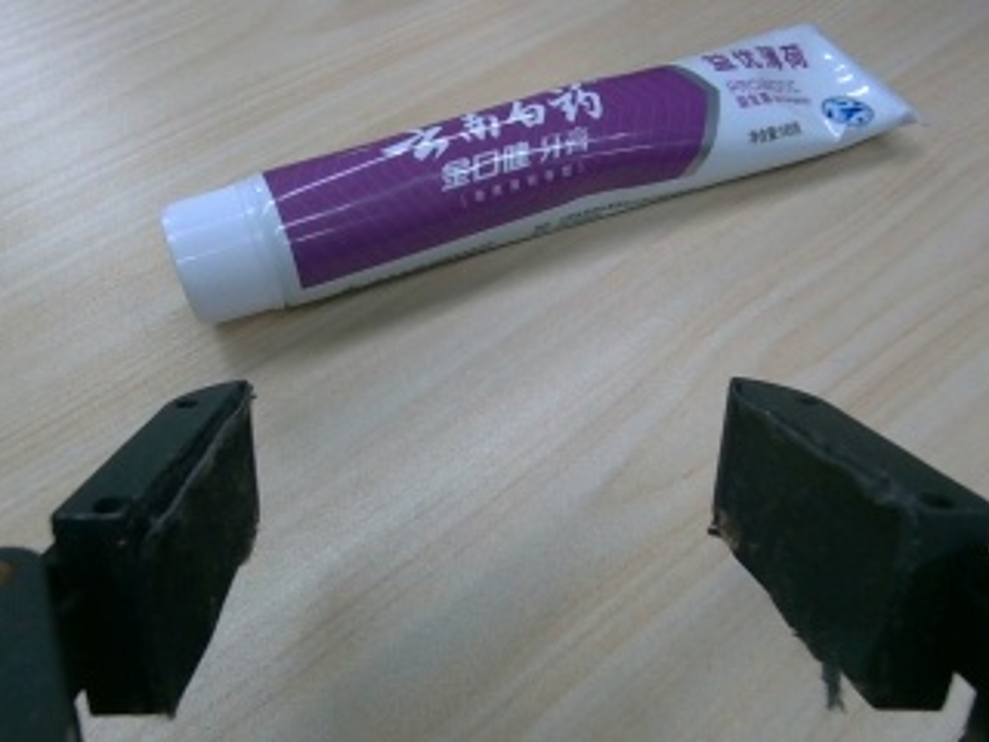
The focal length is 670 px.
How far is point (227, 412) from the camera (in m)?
0.09
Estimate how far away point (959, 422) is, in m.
0.14
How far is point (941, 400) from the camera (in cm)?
14.8
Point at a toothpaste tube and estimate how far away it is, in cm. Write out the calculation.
Pixel: (523, 168)
Edge pixels: (518, 99), (555, 226)
Span in pixels = √((555 − 518)² + (226 − 99)²) = 132 px
Actual span ≈ 3.1 cm
Depth = focal length × actual span / span in pixels = 670 × 3.1 / 132 = 15.7 cm
